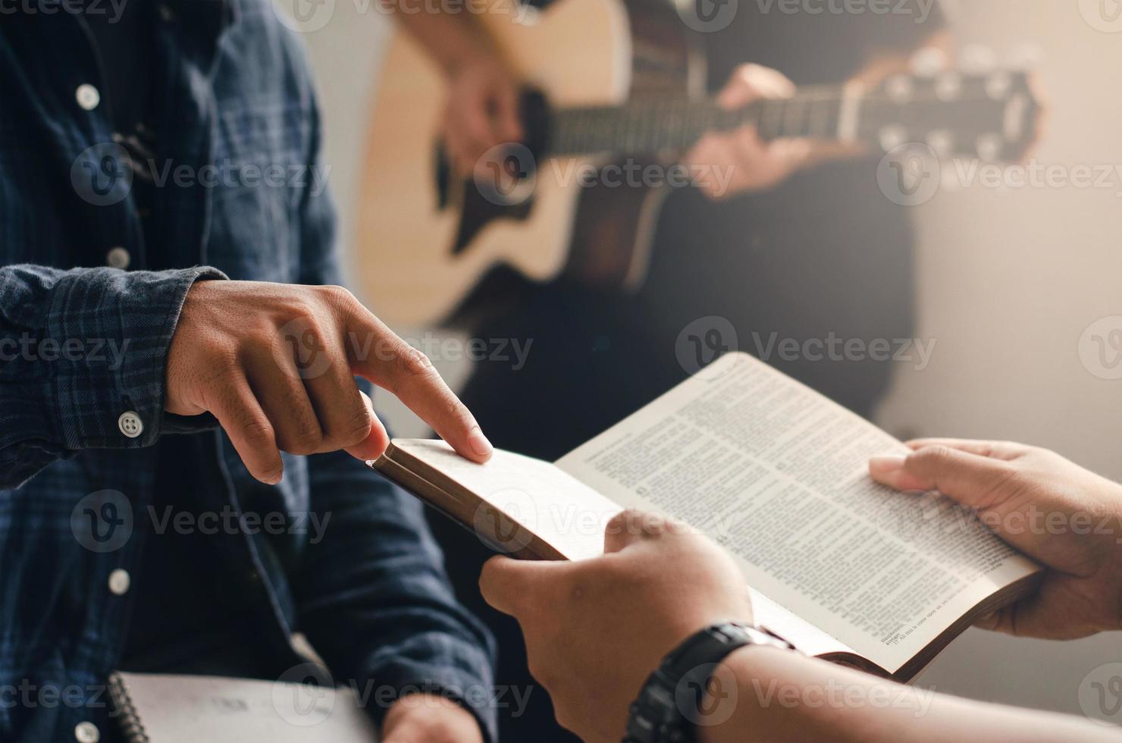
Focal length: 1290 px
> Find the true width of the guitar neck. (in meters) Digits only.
0.04
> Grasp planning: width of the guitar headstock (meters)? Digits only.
0.09
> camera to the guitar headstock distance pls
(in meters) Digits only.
1.31
